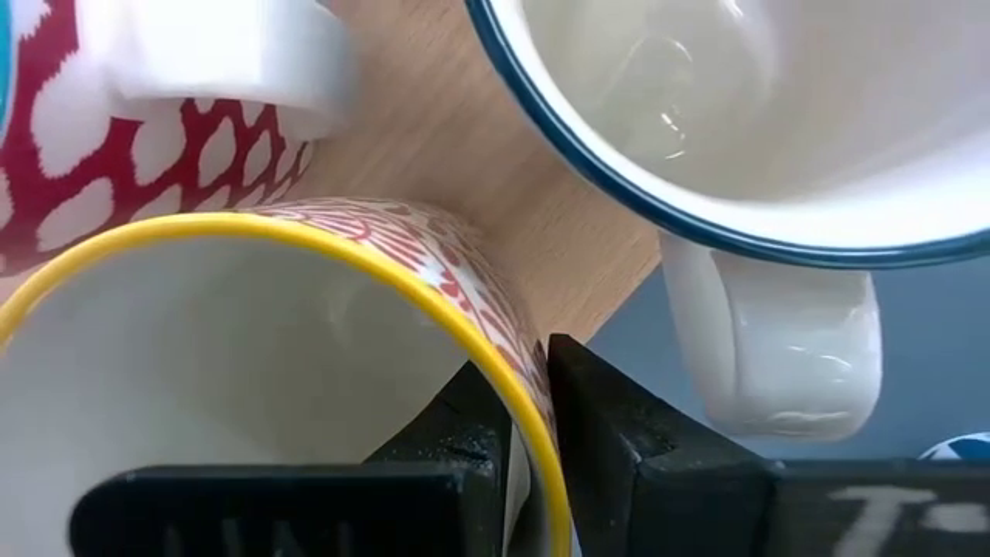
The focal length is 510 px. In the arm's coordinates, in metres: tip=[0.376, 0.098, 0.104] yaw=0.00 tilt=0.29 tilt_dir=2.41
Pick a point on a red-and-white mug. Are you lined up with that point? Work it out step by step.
Red-and-white mug: at (93, 155)
Going straight down, the gripper lands at: (565, 304)
Error right in the image ≈ -0.070 m
Error up in the image ≈ 0.043 m
Image right, in the arm's axes = (cos(yaw), sin(yaw)) = (cos(0.00), sin(0.00)) = (1.000, 0.000)
Image up, in the arm's axes = (-sin(yaw), cos(yaw)) = (0.000, 1.000)
Move = error right × image right + error up × image up = -0.070 × (1.000, 0.000) + 0.043 × (0.000, 1.000) = (-0.070, 0.043) m
New position = tip + move = (0.376, 0.098) + (-0.070, 0.043) = (0.306, 0.141) m
Distance to move = √((-0.070)² + 0.043²) = 0.082 m
Lined up (within 0.02 m)? 0.082 ≥ 0.02, so no
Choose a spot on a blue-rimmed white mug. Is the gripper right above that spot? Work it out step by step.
Blue-rimmed white mug: at (743, 109)
Going straight down, the gripper lands at: (565, 304)
Error right in the image ≈ 0.053 m
Error up in the image ≈ 0.062 m
Image right, in the arm's axes = (cos(yaw), sin(yaw)) = (cos(0.00), sin(0.00)) = (1.000, 0.000)
Image up, in the arm's axes = (-sin(yaw), cos(yaw)) = (0.000, 1.000)
Move = error right × image right + error up × image up = 0.053 × (1.000, 0.000) + 0.062 × (0.000, 1.000) = (0.053, 0.062) m
New position = tip + move = (0.376, 0.098) + (0.053, 0.062) = (0.429, 0.160) m
Distance to move = √(0.053² + 0.062²) = 0.082 m
Lined up (within 0.02 m)? 0.082 ≥ 0.02, so no
